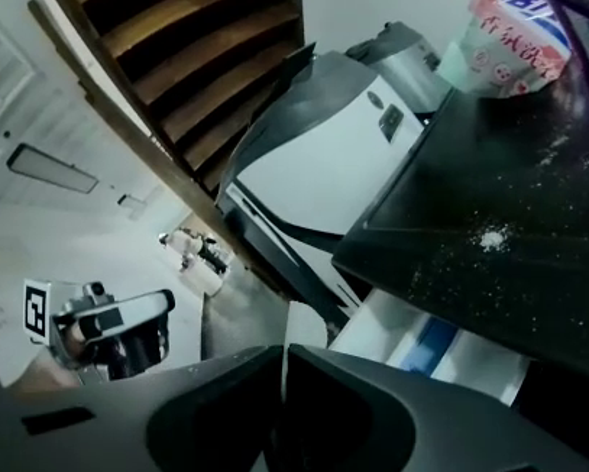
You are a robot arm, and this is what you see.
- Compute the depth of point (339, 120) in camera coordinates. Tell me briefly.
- 405 millimeters, roughly.
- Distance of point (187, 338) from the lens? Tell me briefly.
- 2443 millimeters from the camera.
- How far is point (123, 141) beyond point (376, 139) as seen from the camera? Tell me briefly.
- Close to 767 millimeters.
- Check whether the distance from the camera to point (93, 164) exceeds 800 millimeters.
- yes
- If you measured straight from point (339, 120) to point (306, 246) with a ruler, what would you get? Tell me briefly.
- 327 millimeters or so.
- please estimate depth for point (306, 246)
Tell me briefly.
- Estimated at 594 millimeters.
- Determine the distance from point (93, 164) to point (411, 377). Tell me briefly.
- About 3281 millimeters apart.
